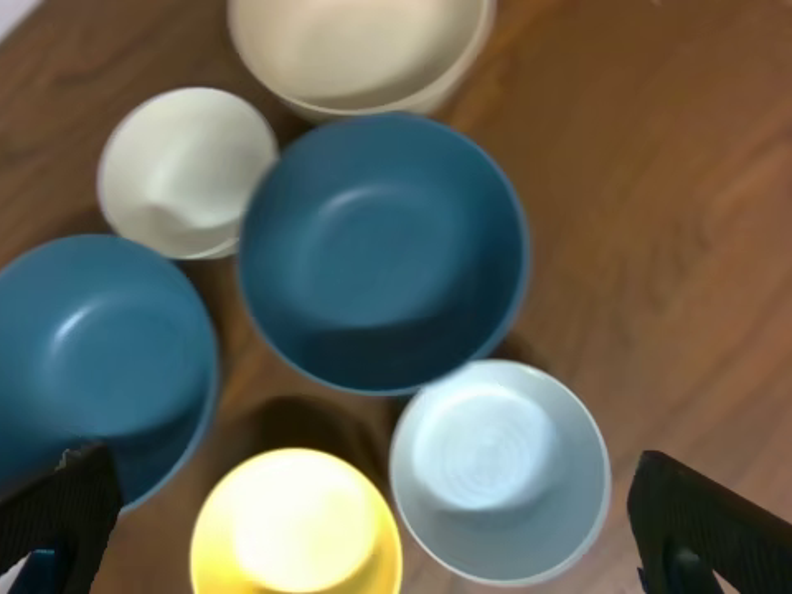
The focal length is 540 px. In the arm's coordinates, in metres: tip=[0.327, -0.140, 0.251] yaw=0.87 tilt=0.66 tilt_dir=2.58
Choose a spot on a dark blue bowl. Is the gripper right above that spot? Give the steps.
Dark blue bowl: at (383, 245)
Where the gripper would land: (409, 439)
Error right in the image ≈ -0.017 m
Error up in the image ≈ 0.130 m
Image right, in the arm's axes = (cos(yaw), sin(yaw)) = (cos(0.87), sin(0.87)) = (0.645, 0.764)
Image up, in the arm's axes = (-sin(yaw), cos(yaw)) = (-0.764, 0.645)
Move = error right · image right + error up · image up = -0.017 · (0.645, 0.764) + 0.130 · (-0.764, 0.645) = (-0.110, 0.071) m
Goal = tip + move = (0.327, -0.140) + (-0.110, 0.071) = (0.217, -0.069) m
Distance to move = √((-0.110)² + 0.071²) = 0.131 m
Lined up (within 0.02 m)? 0.131 ≥ 0.02, so no
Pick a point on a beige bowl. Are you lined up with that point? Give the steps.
Beige bowl: at (350, 56)
Where the gripper would land: (409, 439)
Error right in the image ≈ -0.042 m
Error up in the image ≈ 0.279 m
Image right, in the arm's axes = (cos(yaw), sin(yaw)) = (cos(0.87), sin(0.87)) = (0.645, 0.764)
Image up, in the arm's axes = (-sin(yaw), cos(yaw)) = (-0.764, 0.645)
Move = error right · image right + error up · image up = -0.042 · (0.645, 0.764) + 0.279 · (-0.764, 0.645) = (-0.240, 0.148) m
Goal = tip + move = (0.327, -0.140) + (-0.240, 0.148) = (0.087, 0.008) m
Distance to move = √((-0.240)² + 0.148²) = 0.282 m
Lined up (within 0.02 m)? 0.282 ≥ 0.02, so no
